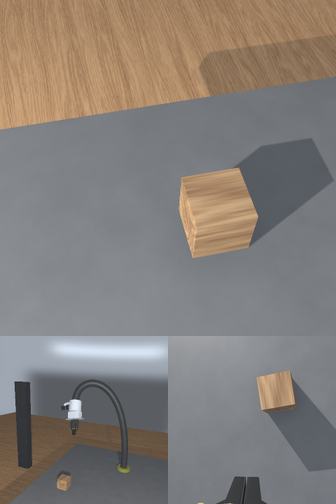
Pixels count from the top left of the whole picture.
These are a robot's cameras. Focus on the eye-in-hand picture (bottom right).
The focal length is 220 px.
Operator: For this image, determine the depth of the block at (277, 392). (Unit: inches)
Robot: Maybe 14.8 in.
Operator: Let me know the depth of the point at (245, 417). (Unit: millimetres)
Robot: It's 448 mm away.
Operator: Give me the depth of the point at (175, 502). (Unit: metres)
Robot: Around 0.476 m.
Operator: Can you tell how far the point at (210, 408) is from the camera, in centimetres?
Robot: The point at (210, 408) sits about 46.9 cm away.
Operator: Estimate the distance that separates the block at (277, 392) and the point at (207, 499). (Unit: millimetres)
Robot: Around 258 mm.
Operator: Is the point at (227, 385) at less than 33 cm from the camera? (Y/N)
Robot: N
